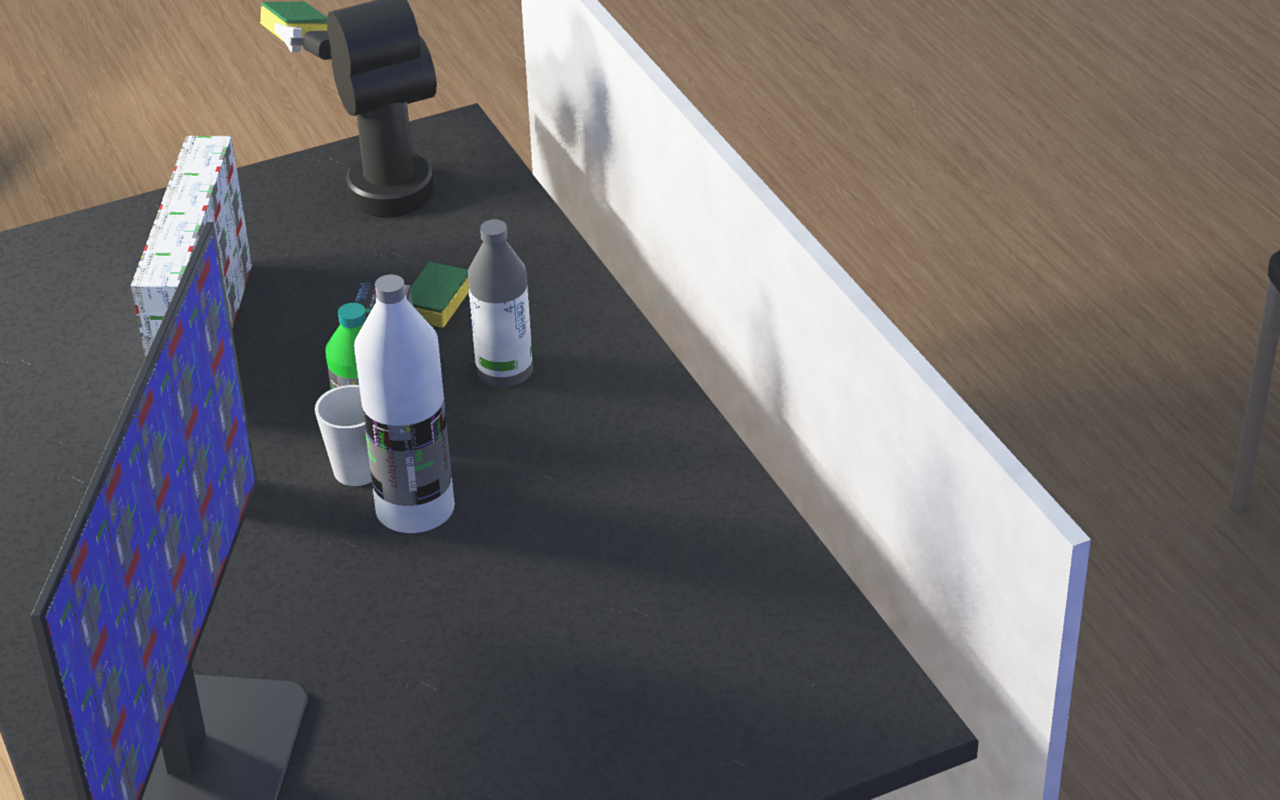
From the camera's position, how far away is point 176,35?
4773mm

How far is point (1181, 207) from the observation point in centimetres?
423.4

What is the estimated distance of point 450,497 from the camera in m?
2.69

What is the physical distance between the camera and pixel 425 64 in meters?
3.15

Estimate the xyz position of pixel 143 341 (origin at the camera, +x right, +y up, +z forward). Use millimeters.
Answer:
(-567, 67, 2766)

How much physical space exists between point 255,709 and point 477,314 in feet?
1.90

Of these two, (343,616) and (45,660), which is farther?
(343,616)

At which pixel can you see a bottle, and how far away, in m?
(404, 413), 2.568 m

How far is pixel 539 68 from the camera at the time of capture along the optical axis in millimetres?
3317

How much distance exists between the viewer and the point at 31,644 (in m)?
2.56

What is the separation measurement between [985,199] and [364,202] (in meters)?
1.49

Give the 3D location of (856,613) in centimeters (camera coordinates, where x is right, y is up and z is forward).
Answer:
(22.9, -22.6, 256.1)

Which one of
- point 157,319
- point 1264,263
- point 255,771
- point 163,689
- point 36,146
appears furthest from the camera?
point 36,146

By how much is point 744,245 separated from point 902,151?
163.4cm

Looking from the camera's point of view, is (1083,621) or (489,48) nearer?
(1083,621)

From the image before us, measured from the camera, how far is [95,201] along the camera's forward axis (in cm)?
433.6

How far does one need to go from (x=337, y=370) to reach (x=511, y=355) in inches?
8.80

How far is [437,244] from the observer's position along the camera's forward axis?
3.10m
